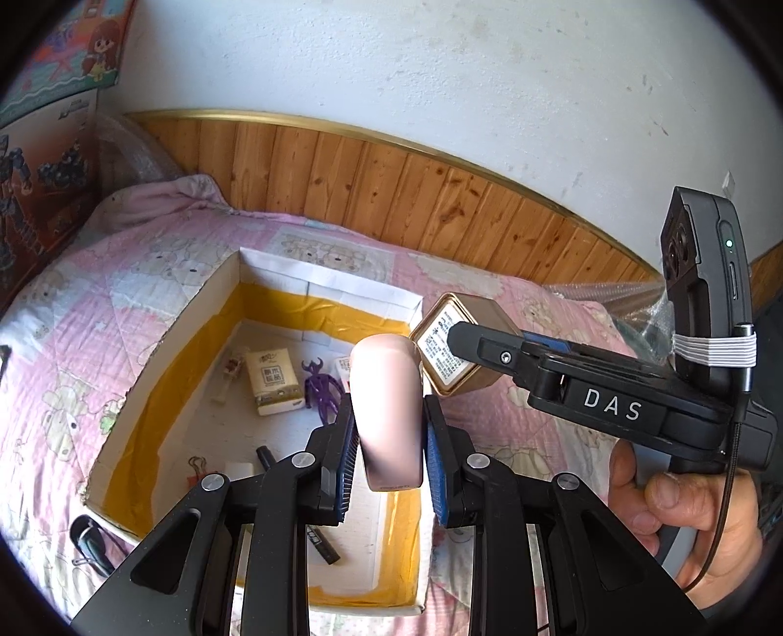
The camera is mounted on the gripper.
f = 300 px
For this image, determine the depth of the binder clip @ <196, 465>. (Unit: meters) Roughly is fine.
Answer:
0.24 m.
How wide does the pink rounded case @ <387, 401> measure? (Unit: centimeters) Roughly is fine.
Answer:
2 cm.
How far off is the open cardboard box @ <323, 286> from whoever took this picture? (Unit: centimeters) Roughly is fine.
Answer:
34 cm.
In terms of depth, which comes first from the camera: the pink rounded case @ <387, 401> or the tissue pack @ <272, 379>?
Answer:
The pink rounded case.
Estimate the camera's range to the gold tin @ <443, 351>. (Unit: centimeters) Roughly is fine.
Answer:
17 cm.
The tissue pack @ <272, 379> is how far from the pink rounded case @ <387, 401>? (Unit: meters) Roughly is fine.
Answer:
0.26 m.
